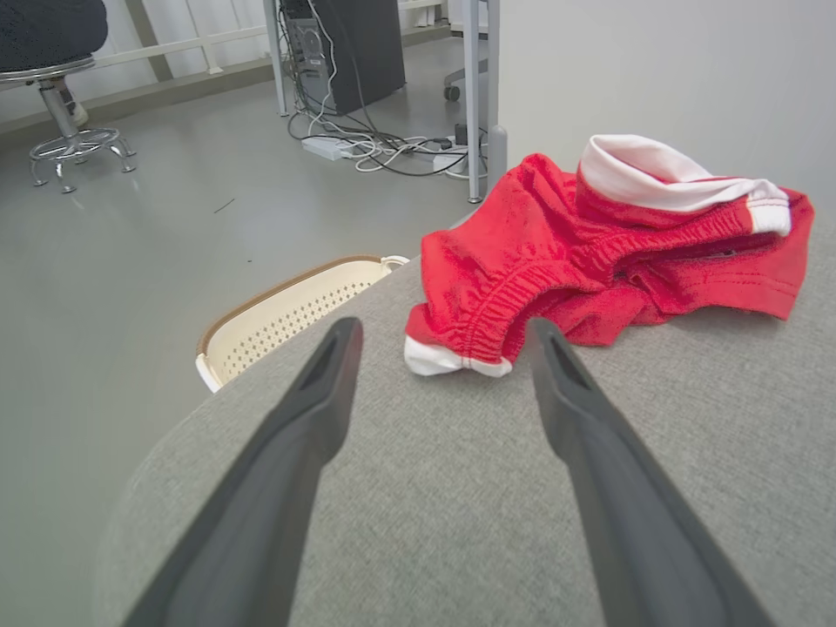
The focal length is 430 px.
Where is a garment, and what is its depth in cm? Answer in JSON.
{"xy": [601, 244], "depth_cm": 22.4}
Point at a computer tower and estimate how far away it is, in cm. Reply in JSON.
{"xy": [347, 43], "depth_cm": 155.6}
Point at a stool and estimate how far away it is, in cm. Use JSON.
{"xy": [59, 114], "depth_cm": 132.1}
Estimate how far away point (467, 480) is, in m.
0.175
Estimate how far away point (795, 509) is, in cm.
15.0
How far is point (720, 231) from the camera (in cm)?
20.7
